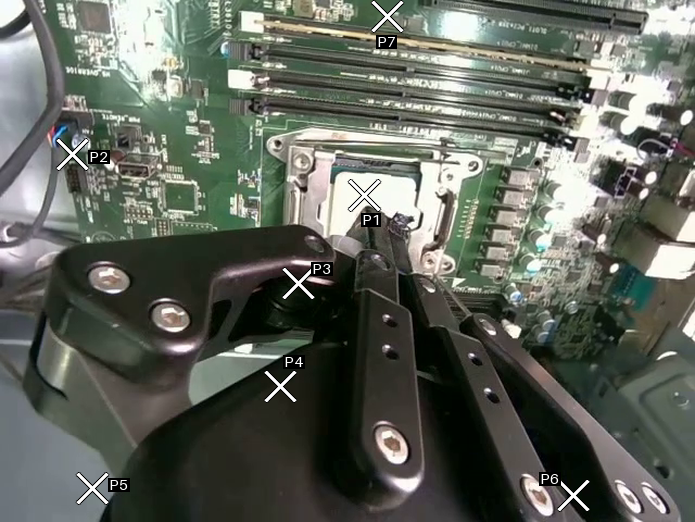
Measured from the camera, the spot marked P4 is 7 cm away.
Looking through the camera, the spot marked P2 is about 19 cm away.
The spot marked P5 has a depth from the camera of 17 cm.
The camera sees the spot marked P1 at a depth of 20 cm.
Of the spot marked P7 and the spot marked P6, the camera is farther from the spot marked P7.
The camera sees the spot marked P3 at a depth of 10 cm.
